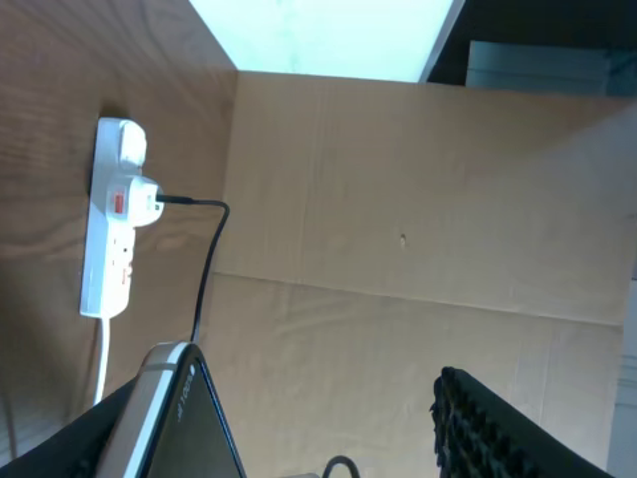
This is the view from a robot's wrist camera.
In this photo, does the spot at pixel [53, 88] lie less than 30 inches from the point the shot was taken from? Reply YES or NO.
YES
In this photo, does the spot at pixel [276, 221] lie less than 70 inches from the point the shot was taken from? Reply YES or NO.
YES
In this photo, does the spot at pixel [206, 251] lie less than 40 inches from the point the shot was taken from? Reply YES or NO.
YES
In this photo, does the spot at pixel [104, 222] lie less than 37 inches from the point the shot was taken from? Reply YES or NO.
YES
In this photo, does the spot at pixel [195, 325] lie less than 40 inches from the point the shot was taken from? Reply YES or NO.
YES
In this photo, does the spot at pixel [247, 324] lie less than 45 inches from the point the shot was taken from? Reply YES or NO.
YES
